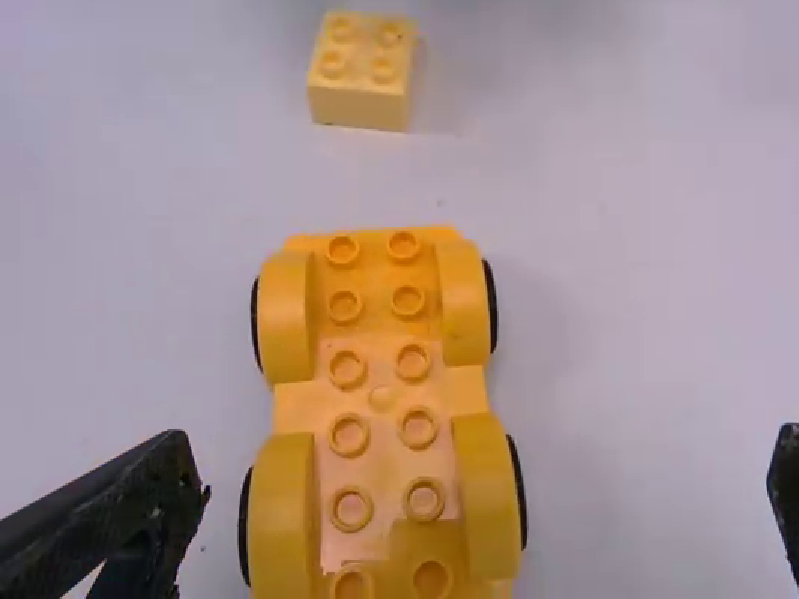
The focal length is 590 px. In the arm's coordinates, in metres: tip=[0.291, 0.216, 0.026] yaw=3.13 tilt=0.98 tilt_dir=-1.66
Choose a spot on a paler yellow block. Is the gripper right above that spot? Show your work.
Paler yellow block: at (361, 72)
Going straight down, the gripper lands at: (467, 492)
Error right in the picture: about -0.034 m
Error up in the picture: about 0.129 m
Picture right, in the arm's axes = (cos(yaw), sin(yaw)) = (cos(3.13), sin(3.13)) = (-1.000, 0.012)
Picture up, in the arm's axes = (-sin(yaw), cos(yaw)) = (-0.012, -1.000)
Move = error right * picture right + error up * picture up = -0.034 * (-1.000, 0.012) + 0.129 * (-0.012, -1.000) = (0.032, -0.129) m
Target = tip + move = (0.291, 0.216) + (0.032, -0.129) = (0.323, 0.087) m
Length of the move = sqrt(0.032^2 + (-0.129)^2) = 0.133 m
Lined up (within 0.02 m)? 0.133 >= 0.02, so no
